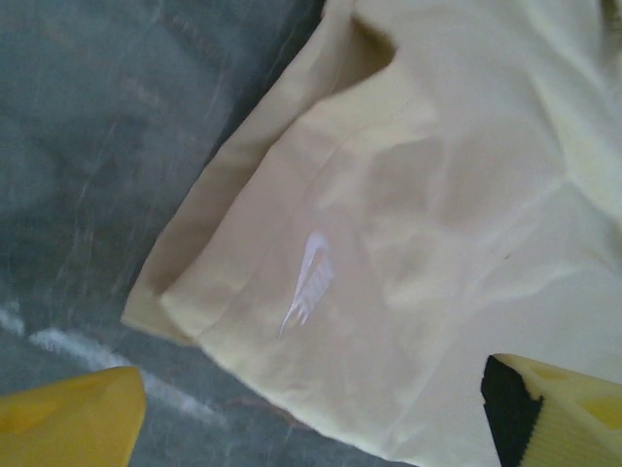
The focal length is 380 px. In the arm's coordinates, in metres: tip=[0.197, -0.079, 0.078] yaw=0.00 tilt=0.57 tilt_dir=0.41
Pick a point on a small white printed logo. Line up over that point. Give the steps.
Small white printed logo: at (306, 282)
Spot straight below the gripper: (244, 308)
Error right in the image: about 0.028 m
Error up in the image: about 0.003 m
Image right, in the arm's axes = (cos(yaw), sin(yaw)) = (cos(0.00), sin(0.00)) = (1.000, 0.000)
Image up, in the arm's axes = (-sin(yaw), cos(yaw)) = (0.000, 1.000)
Move = error right * image right + error up * image up = 0.028 * (1.000, 0.000) + 0.003 * (0.000, 1.000) = (0.028, 0.003) m
Goal = tip + move = (0.197, -0.079) + (0.028, 0.003) = (0.225, -0.076) m
Length of the move = sqrt(0.028^2 + 0.003^2) = 0.028 m
Lined up already (within 0.02 m)? 0.028 >= 0.02, so no
